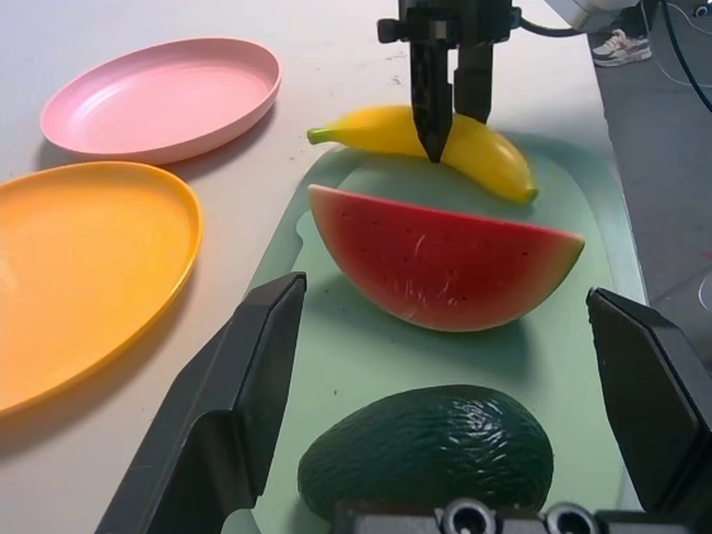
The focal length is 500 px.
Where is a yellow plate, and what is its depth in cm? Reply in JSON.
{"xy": [99, 237], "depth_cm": 33.1}
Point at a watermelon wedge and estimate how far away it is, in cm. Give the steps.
Position in the image: (446, 270)
Opposite edges: (327, 248), (553, 290)
Size in the image = sqrt((553 - 327)^2 + (290 - 248)^2) = 230 px
True size ≈ 11.1 cm
Depth = focal length * true size / size in the image = 500 * 11.1 / 230 = 24.1 cm
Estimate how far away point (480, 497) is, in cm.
15.2
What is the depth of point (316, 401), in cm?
24.6
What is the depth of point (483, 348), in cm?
25.6
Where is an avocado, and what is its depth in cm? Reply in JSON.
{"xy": [435, 447], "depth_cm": 15.7}
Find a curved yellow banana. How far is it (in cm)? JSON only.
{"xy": [476, 150], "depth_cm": 33.5}
